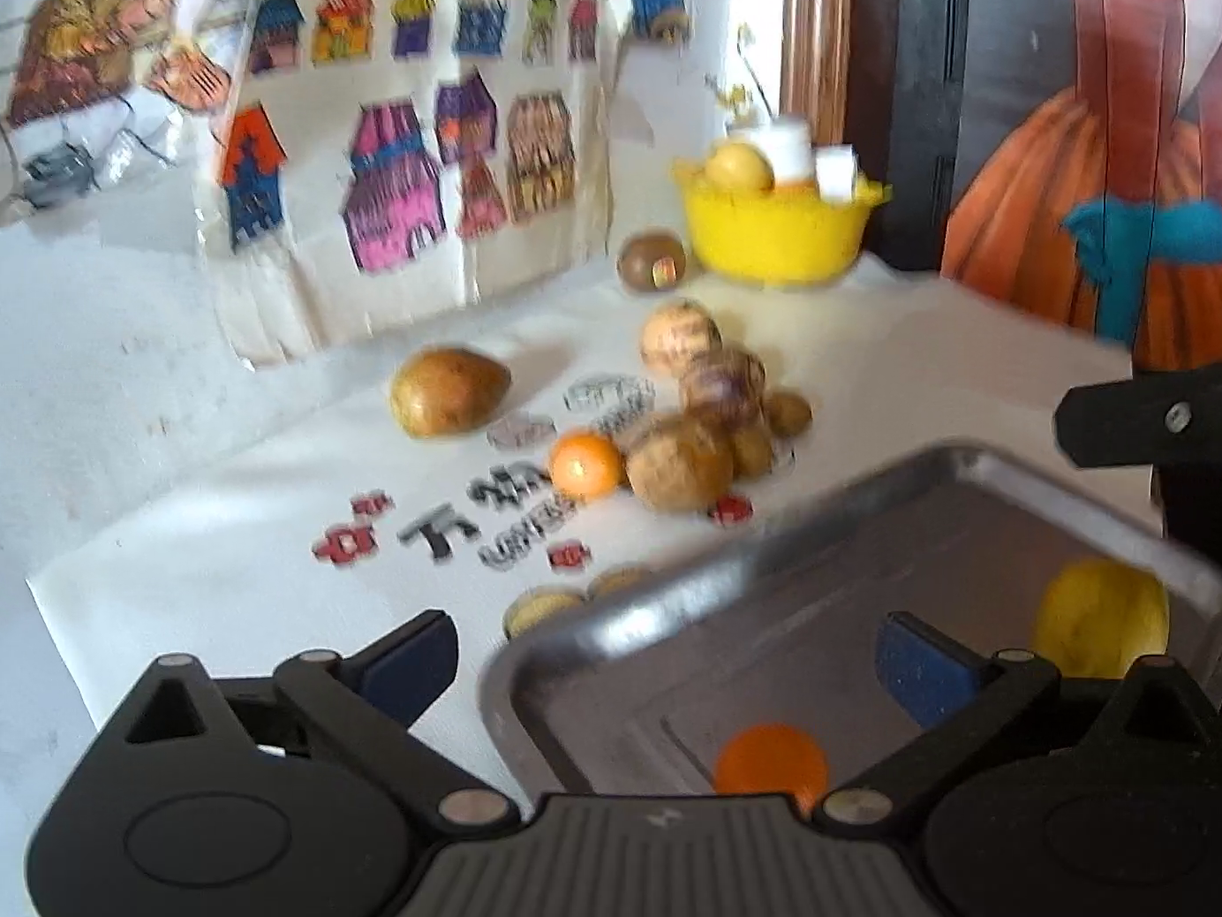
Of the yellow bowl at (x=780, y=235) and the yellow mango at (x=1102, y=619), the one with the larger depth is the yellow bowl.
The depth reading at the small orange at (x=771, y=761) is 6.7 inches.
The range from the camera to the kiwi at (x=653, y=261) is 21.9 inches.
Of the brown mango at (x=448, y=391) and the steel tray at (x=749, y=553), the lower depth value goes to the steel tray.
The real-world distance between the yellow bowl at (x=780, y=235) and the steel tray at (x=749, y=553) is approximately 14.4 inches.
